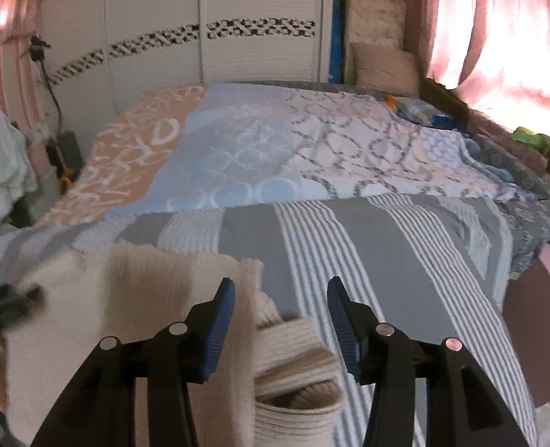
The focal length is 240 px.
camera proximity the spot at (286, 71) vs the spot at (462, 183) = spot at (462, 183)
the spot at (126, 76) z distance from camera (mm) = 1643
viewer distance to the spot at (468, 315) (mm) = 219
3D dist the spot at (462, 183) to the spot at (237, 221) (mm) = 767
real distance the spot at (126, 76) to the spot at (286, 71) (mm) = 1509
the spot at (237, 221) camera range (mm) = 367
